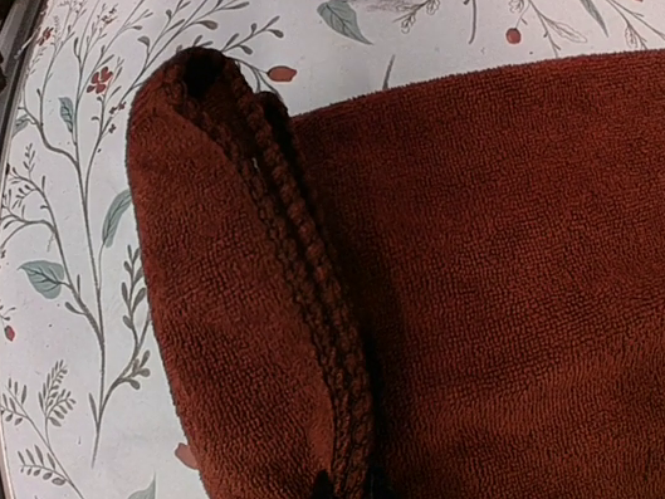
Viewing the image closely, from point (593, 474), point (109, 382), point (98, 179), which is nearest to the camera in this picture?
point (593, 474)

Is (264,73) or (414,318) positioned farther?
(264,73)

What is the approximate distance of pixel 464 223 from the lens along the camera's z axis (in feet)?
0.340

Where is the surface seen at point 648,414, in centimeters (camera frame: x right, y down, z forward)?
(7.7, 4.0, 7.9)

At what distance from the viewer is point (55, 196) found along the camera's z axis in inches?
6.23

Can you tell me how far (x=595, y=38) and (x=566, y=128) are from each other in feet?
0.190

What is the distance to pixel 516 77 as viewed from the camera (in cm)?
10.9

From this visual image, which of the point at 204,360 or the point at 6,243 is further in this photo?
the point at 6,243

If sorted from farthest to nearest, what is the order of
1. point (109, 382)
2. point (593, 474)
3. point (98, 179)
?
point (98, 179)
point (109, 382)
point (593, 474)

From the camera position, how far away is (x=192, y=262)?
10.0 centimetres

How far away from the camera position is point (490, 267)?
9.9 cm

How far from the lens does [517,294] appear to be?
9.6 cm

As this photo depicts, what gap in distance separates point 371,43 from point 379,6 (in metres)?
0.020

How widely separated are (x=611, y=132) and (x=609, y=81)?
0.018 metres

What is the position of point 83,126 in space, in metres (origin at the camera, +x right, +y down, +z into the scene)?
(-0.112, -0.056, 0.165)

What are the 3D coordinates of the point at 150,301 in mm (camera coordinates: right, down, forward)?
(-48, 13, 106)

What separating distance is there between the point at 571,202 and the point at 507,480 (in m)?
0.071

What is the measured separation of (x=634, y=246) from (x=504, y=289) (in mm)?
38

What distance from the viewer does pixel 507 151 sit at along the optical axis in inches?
4.16

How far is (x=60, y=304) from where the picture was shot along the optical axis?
0.143 metres

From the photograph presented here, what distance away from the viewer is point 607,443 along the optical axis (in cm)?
8.0

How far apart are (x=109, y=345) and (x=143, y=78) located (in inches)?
4.37
